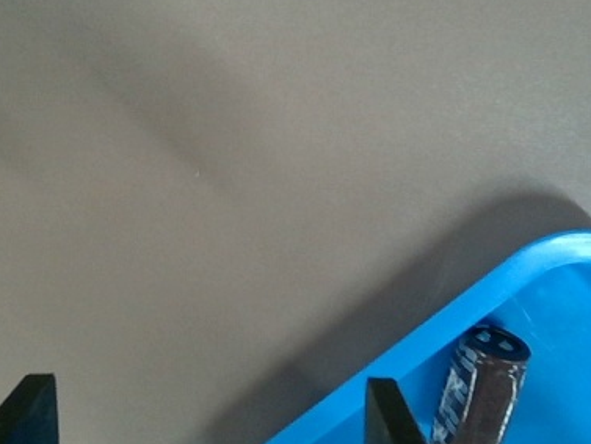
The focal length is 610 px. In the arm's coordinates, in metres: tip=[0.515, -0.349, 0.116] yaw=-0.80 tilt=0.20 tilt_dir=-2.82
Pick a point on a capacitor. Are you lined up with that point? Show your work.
Capacitor: pixel (485, 380)
Where the gripper would land: (248, 248)
Gap right in the picture ≈ 0.102 m
Gap up in the picture ≈ -0.044 m
Picture right, in the arm's axes = (cos(yaw), sin(yaw)) = (cos(-0.80), sin(-0.80)) = (0.697, -0.717)
Picture up, in the arm's axes = (-sin(yaw), cos(yaw)) = (0.717, 0.697)
Move = gap right × picture right + gap up × picture up = 0.102 × (0.697, -0.717) + (-0.044) × (0.717, 0.697) = (0.040, -0.104) m
Goal = tip + move = (0.515, -0.349) + (0.040, -0.104) = (0.555, -0.453) m
Distance to move = √(0.040² + (-0.104)²) = 0.111 m
Lined up (within 0.02 m)? 0.111 ≥ 0.02, so no
